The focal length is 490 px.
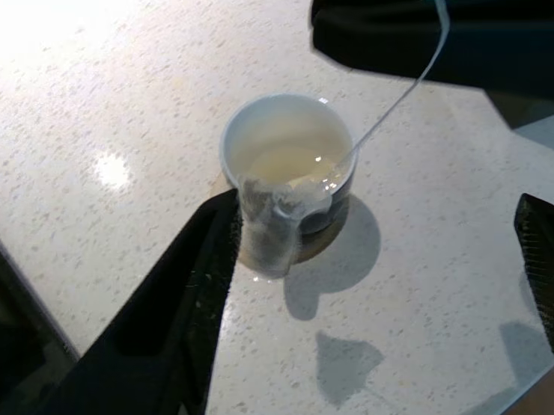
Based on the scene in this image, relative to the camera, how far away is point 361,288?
1.227 feet

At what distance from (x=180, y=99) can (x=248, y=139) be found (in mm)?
148

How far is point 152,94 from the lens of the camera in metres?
0.468

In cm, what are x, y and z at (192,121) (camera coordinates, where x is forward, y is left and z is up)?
(45.3, 7.5, 7.7)

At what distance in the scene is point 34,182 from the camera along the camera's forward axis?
1.405 feet

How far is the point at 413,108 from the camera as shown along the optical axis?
1.465 feet

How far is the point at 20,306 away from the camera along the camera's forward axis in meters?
0.374

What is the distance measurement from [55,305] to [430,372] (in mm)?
282

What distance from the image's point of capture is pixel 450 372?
0.340 m

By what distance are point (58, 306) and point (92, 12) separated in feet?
0.986

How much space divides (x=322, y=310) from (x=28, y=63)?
1.174 ft

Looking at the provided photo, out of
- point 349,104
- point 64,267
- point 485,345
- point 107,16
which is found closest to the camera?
point 485,345

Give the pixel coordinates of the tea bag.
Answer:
(269, 230)

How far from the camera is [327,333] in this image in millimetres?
360

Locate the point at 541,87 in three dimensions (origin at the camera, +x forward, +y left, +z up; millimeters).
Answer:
(118, -67, 31)

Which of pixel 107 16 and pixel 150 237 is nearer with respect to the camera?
pixel 150 237

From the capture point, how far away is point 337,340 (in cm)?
35.7

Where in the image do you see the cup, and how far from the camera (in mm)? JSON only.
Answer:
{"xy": [287, 160], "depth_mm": 370}

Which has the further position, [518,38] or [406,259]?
[406,259]
